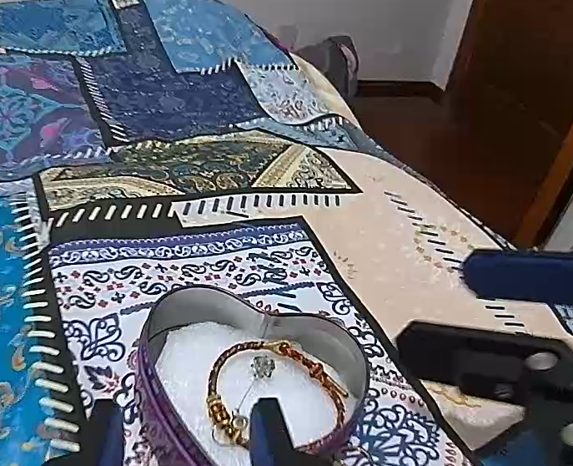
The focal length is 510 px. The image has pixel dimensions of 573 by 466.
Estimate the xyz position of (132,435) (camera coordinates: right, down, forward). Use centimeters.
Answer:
(-6.5, 8.8, 20.4)

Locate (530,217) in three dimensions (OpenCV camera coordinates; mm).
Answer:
(659, -54, 1273)

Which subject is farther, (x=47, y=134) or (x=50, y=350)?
(x=47, y=134)

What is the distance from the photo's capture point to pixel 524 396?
111 millimetres

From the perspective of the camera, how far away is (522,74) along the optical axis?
1.77 metres

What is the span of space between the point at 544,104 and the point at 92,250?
184.3 cm

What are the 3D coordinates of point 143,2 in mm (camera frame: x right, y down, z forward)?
(-206, -362, 719)

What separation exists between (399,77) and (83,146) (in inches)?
76.90

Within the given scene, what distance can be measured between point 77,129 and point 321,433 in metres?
0.40

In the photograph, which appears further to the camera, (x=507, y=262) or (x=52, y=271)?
(x=52, y=271)

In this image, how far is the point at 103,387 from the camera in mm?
217

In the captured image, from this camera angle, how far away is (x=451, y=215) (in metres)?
0.42

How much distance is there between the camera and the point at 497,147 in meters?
1.92

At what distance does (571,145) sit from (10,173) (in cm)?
120.3

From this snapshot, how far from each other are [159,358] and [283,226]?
6.03 inches

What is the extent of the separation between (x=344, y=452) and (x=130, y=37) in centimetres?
64.9

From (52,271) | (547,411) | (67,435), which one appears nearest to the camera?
(547,411)

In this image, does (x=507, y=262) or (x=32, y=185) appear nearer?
(x=507, y=262)

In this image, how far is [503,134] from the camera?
189.4 cm

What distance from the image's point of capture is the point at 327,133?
606 mm

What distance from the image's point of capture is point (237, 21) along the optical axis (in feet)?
2.53

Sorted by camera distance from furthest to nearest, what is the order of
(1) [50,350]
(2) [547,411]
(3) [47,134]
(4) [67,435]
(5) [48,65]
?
1. (5) [48,65]
2. (3) [47,134]
3. (1) [50,350]
4. (4) [67,435]
5. (2) [547,411]

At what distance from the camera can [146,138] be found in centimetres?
49.3
